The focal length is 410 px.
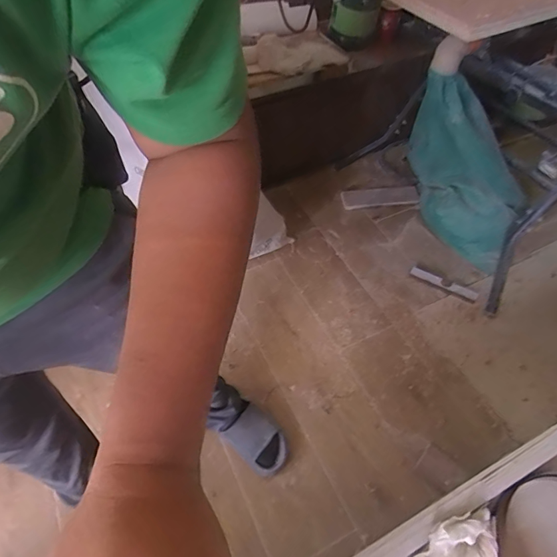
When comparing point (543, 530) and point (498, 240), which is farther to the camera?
point (498, 240)

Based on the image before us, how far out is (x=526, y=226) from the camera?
3.822ft

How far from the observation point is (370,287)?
1343 mm

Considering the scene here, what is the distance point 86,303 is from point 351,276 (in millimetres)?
1010

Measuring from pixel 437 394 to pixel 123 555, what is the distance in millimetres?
1062

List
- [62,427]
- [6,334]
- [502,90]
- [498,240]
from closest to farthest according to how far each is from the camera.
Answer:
[6,334] < [62,427] < [502,90] < [498,240]

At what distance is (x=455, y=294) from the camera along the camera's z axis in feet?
4.161

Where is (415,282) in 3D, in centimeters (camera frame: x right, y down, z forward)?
(44.4, 1.2, 134.6)

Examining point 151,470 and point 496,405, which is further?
point 496,405

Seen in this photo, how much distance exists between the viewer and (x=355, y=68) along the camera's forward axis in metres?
1.410

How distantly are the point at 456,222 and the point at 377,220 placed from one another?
0.262 m

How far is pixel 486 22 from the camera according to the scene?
518 millimetres

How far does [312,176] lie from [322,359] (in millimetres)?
814

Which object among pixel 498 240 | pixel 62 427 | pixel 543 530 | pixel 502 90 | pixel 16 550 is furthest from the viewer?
pixel 498 240

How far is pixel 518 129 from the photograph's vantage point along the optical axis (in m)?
1.501

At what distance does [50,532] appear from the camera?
3.023 ft

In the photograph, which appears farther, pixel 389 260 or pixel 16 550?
pixel 389 260

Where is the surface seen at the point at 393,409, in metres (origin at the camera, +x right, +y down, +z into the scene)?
(0.297, 0.340, 1.071)

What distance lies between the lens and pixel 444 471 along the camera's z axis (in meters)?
0.968

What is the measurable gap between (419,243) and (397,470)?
80.3cm

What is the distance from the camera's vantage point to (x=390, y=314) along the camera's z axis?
130.8 cm

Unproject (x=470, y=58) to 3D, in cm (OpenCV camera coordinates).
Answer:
(53.1, -61.1, 114.6)

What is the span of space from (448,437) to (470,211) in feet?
2.356
